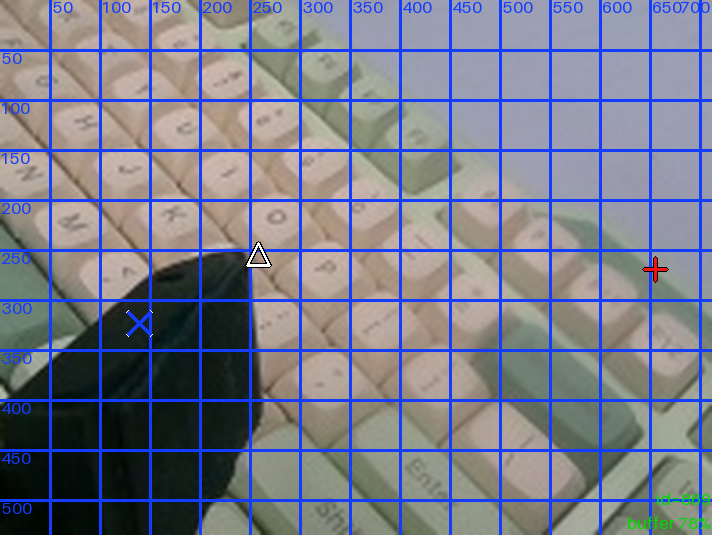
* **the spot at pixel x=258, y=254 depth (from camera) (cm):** 19
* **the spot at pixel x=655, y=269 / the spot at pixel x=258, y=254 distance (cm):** 10
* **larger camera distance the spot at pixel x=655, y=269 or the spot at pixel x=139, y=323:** spot at pixel x=655, y=269
